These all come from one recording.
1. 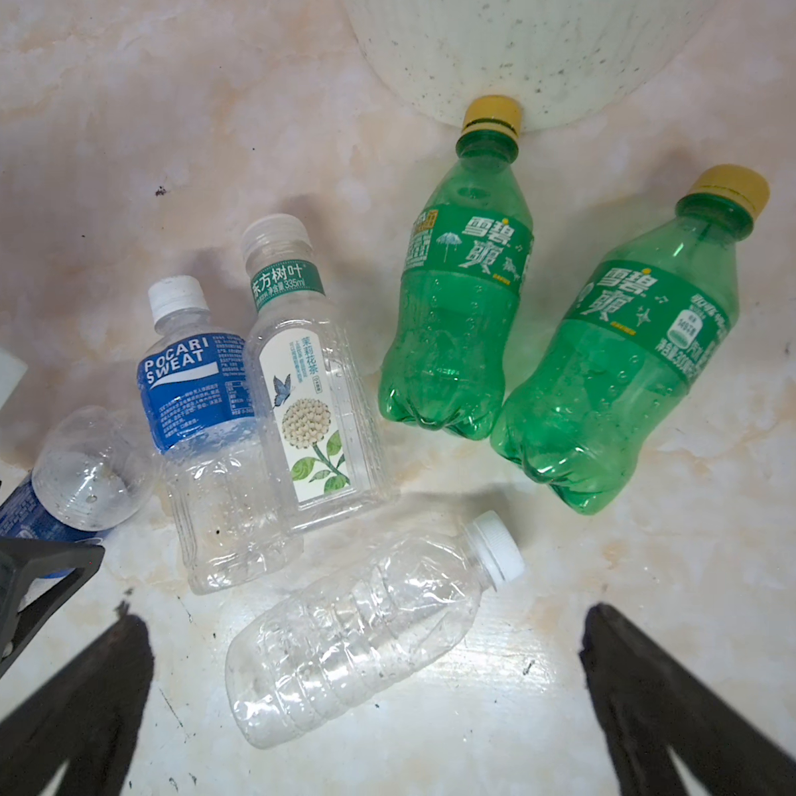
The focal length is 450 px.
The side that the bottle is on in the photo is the right.
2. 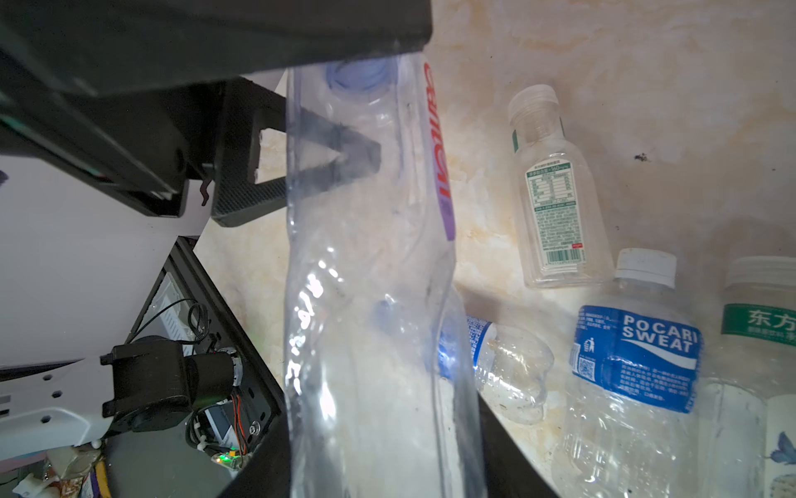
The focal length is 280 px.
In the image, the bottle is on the right.
